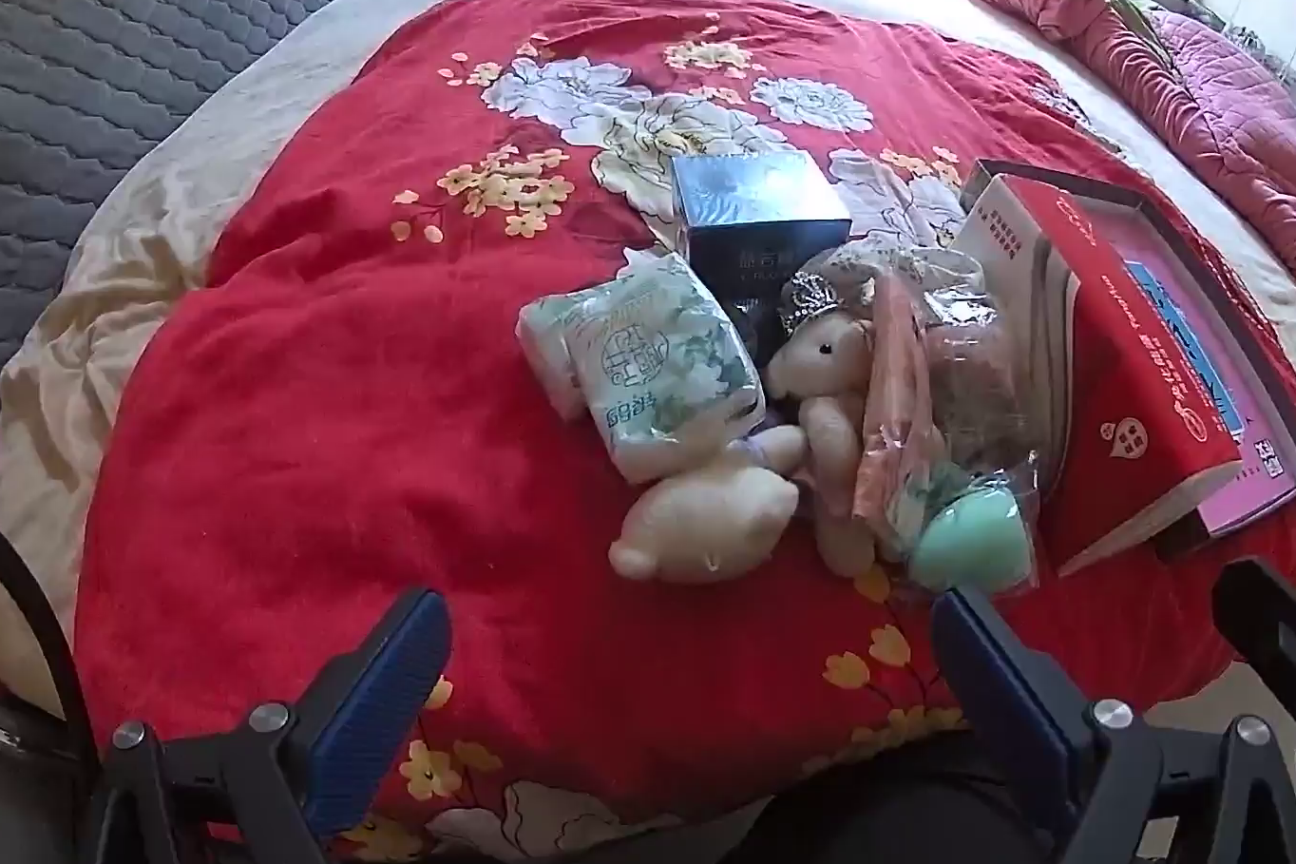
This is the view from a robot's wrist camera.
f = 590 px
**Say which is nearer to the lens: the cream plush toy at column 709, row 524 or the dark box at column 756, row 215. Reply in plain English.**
For the cream plush toy at column 709, row 524 versus the dark box at column 756, row 215, closer to the camera is the cream plush toy.

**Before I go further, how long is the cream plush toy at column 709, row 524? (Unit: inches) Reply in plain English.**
The physical length of the cream plush toy at column 709, row 524 comes to roughly 2.4 in.

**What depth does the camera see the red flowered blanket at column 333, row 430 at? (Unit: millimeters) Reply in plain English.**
Looking through the camera, the red flowered blanket at column 333, row 430 is about 226 mm away.

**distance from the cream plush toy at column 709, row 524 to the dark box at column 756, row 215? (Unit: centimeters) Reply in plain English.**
The direct distance between the cream plush toy at column 709, row 524 and the dark box at column 756, row 215 works out to 14.3 cm.

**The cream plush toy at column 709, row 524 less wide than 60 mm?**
Yep.

